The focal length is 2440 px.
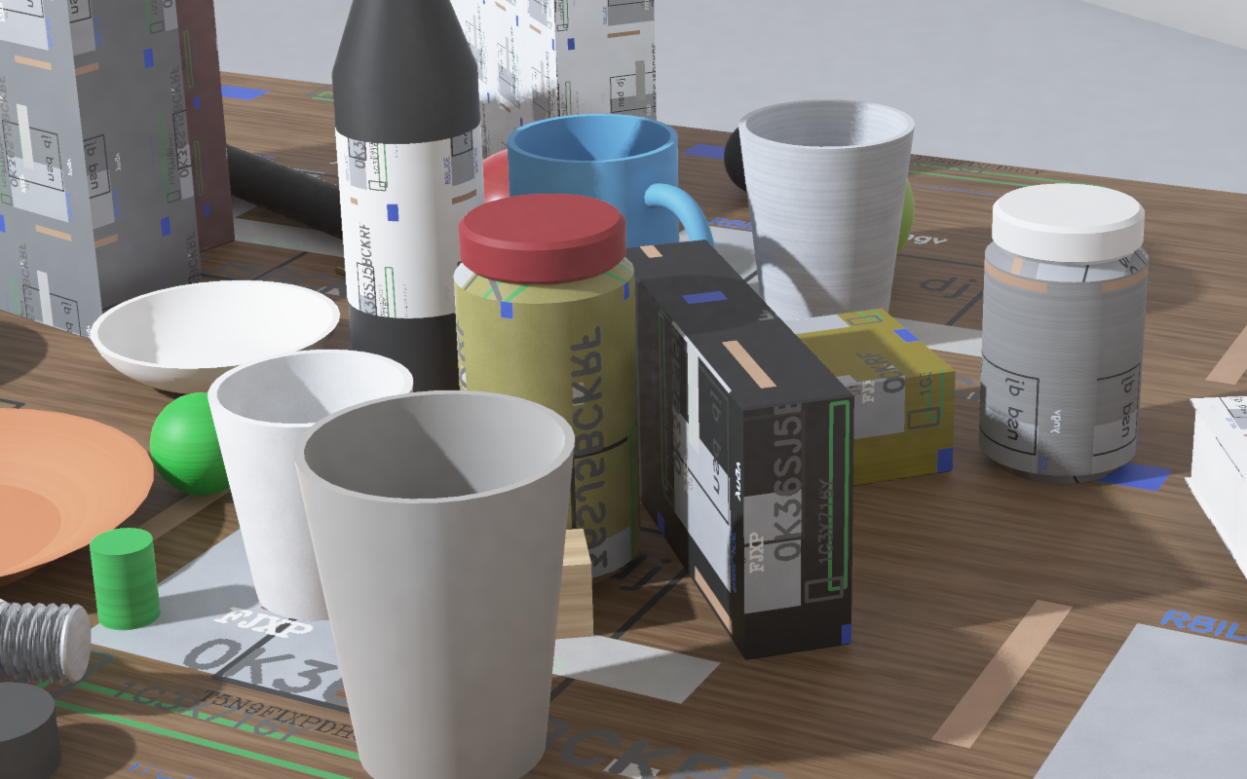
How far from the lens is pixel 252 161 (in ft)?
4.186

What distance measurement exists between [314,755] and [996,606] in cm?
24.4

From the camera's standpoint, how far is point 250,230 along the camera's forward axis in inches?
49.20

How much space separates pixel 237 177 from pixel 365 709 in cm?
59.1

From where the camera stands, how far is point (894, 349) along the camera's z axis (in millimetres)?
956

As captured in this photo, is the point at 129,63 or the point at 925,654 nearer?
the point at 925,654

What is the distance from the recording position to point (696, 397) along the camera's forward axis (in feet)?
2.739

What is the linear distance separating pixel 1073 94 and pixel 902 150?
126.62 inches

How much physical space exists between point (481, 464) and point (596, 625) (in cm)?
9.9

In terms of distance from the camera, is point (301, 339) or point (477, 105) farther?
point (301, 339)

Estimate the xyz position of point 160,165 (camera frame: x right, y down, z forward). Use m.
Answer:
(-0.210, -0.102, 1.103)

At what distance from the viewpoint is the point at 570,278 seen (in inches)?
32.29

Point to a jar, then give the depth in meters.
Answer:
(1063,332), 0.910 meters

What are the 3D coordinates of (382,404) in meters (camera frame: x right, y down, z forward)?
(-0.075, 0.005, 0.761)

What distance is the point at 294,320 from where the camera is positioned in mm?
1091

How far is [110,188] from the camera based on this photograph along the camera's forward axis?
1.084 meters

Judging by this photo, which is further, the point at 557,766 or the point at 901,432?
the point at 901,432

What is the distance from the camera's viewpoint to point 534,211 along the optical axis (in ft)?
2.777
